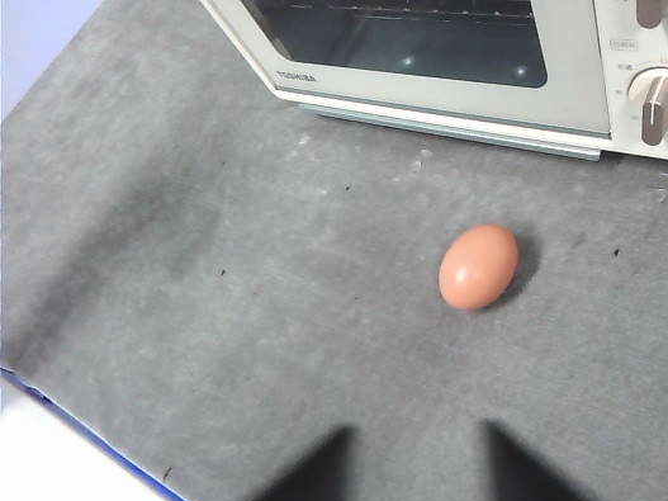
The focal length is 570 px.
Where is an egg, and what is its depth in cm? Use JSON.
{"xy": [481, 266], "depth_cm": 33.9}
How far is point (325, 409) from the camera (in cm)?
37.5
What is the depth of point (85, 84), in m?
0.686
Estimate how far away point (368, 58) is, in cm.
49.6
